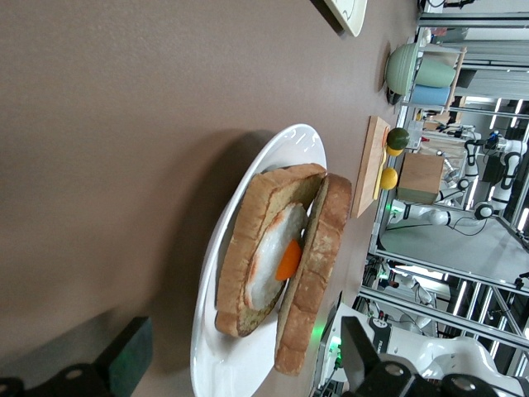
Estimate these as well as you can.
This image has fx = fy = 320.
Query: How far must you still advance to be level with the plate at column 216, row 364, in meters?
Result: 0.054 meters
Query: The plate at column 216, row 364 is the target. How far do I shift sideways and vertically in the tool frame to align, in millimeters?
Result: left: 25 millimeters, down: 56 millimeters
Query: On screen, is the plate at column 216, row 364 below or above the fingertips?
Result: below
